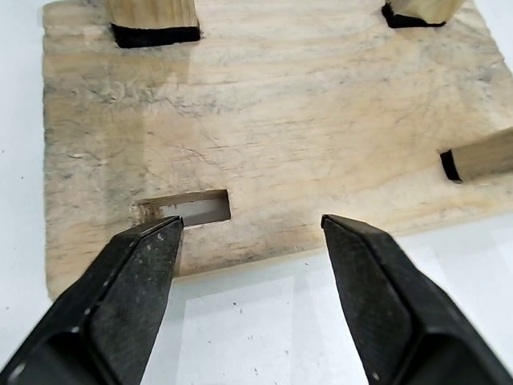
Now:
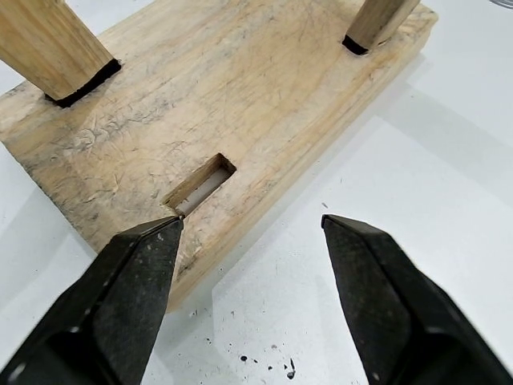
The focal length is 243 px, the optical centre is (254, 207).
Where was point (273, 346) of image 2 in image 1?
out of view
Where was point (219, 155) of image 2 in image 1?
moved
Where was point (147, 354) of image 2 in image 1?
on the gripper
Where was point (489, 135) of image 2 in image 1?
out of view
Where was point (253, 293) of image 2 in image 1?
[314, 342]
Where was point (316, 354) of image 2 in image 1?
out of view
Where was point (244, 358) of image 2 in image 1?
out of view
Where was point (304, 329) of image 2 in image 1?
out of view
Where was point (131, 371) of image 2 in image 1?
on the gripper
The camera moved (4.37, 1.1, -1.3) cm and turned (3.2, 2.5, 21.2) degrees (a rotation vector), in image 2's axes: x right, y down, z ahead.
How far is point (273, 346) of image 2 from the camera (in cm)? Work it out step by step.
Same point in image 1: out of view, so can't triangulate
Depth ≈ 11.2 cm
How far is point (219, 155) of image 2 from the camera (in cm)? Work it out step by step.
Same point in image 1: it moved, so can't triangulate
Depth ≈ 12.3 cm
